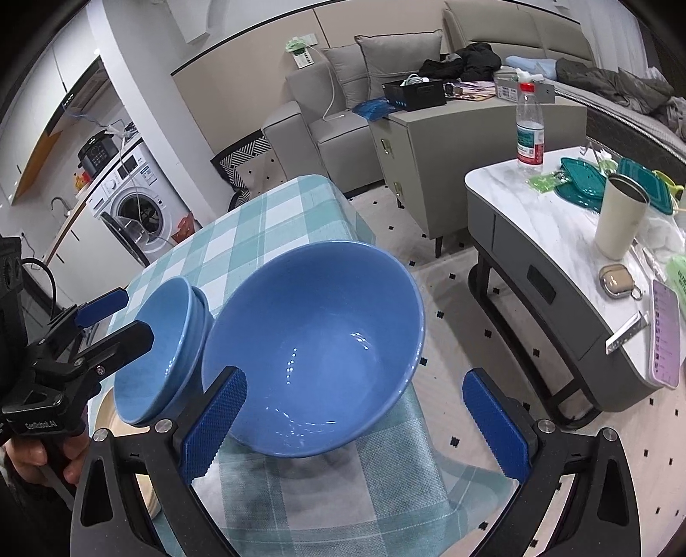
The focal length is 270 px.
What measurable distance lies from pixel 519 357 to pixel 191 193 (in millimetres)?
1677

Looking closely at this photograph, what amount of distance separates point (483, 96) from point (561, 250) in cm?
54.4

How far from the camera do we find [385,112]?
0.616 metres

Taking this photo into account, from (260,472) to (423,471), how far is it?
0.475 ft

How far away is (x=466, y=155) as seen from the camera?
572mm

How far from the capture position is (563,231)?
0.335 metres

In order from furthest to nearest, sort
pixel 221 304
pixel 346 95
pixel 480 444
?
pixel 346 95, pixel 480 444, pixel 221 304

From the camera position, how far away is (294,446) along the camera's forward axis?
13.5cm

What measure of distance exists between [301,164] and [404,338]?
1.130m

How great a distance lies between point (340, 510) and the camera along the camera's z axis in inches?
5.64

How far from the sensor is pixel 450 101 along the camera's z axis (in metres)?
0.563

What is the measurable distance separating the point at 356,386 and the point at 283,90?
6.146 feet

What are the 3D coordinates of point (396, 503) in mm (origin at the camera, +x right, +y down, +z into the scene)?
(37, 162, 136)

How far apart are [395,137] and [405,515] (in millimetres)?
763

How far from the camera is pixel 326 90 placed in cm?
134.4

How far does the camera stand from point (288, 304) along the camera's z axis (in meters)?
0.235

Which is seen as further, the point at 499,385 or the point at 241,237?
the point at 499,385

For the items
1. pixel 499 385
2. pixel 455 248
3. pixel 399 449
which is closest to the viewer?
pixel 399 449

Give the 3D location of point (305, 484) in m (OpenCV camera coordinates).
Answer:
(-0.034, 0.168, 0.166)

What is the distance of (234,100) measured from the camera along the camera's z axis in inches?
54.63

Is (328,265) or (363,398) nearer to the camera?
(363,398)

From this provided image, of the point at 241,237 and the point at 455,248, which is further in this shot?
the point at 455,248

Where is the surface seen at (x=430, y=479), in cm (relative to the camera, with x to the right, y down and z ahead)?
(6.2, 14.4, 14.1)
